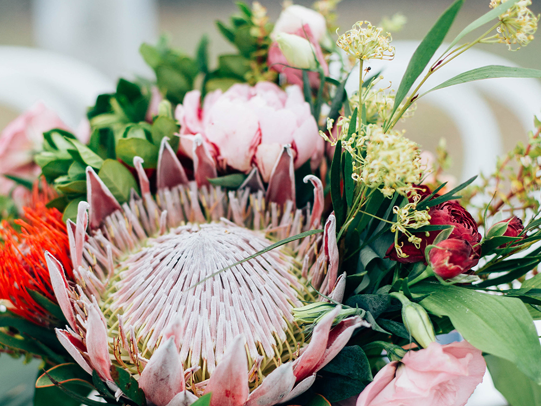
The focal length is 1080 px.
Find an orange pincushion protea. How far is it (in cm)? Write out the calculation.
Pixel: (24, 259)
Opposite edges: (11, 311), (37, 192)
Apparent span = √((37 − 11)² + (311 − 192)²) = 122 px
Real span ≈ 6.4 cm
Depth = focal length × real span ÷ apparent span = 1080 × 6.4 ÷ 122 = 56.7 cm
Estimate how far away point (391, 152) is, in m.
0.500
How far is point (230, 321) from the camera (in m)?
0.555
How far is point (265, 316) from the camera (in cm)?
56.4
